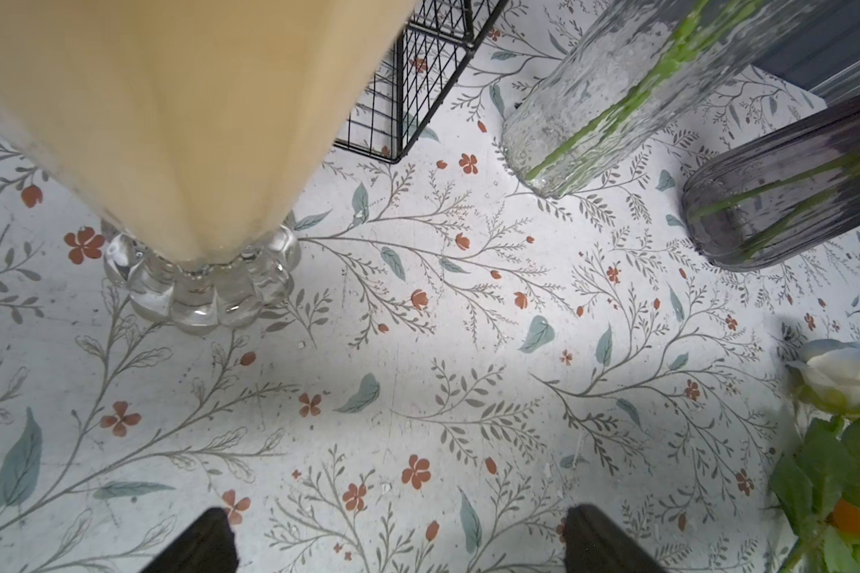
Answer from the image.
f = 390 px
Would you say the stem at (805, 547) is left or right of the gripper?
I'm going with right.

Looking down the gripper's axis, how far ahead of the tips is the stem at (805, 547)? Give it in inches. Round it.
Approximately 4 inches.

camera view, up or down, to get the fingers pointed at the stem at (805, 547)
Move down in the image.

